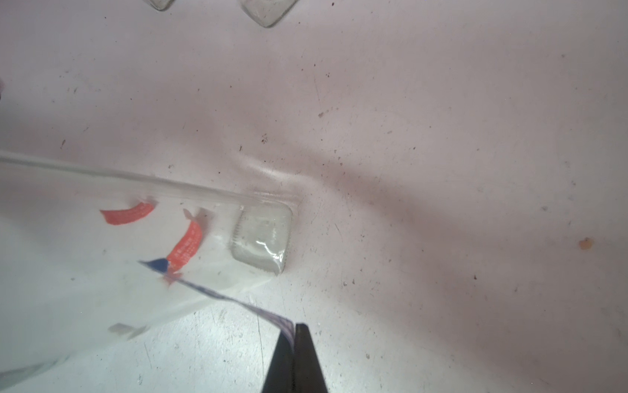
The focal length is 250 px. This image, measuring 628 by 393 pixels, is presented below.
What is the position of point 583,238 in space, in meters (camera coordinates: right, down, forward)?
(0.165, 0.024, 0.166)

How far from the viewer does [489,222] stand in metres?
0.177

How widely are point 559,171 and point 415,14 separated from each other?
155 millimetres

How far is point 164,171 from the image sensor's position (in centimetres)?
23.5

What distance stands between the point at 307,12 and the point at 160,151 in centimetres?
19.1

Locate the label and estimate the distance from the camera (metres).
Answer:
(273, 316), 0.189 metres

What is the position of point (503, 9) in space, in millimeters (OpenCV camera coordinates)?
(146, -135, 205)

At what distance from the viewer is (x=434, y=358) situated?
0.167 m

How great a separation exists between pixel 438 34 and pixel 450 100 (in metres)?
0.056

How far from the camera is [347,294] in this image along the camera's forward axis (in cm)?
18.3

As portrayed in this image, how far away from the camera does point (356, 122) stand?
0.683ft

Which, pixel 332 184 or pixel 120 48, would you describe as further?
pixel 120 48

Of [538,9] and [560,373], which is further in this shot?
[538,9]

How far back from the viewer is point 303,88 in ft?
0.736

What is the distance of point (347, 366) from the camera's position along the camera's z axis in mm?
174

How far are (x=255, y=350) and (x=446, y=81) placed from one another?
24.2 centimetres

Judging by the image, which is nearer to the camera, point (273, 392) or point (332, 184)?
point (273, 392)

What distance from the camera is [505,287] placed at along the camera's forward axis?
0.168m
